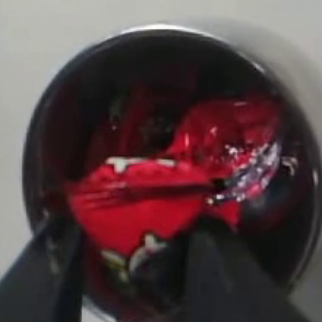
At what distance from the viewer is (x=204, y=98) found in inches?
6.87

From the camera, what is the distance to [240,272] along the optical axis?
9.9cm

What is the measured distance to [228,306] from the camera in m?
0.09

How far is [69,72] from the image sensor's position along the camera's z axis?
6.12 inches

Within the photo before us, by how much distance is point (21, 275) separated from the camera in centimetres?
9.5

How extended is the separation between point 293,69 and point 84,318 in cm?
12.8

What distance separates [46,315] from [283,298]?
3.0cm

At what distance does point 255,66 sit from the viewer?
141mm

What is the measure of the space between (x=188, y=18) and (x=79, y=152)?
0.236ft

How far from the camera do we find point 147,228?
4.74 inches

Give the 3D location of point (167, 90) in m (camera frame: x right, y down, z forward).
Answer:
(0.002, -0.017, 0.174)

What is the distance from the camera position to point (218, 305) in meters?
0.09

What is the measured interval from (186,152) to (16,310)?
8.8 cm

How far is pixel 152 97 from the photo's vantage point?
17.5 centimetres

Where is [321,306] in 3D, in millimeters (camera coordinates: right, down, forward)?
(47, 42, 223)

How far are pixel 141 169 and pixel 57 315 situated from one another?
39mm

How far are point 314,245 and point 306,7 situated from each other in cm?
9.1

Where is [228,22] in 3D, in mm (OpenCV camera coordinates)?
(21, -43, 220)
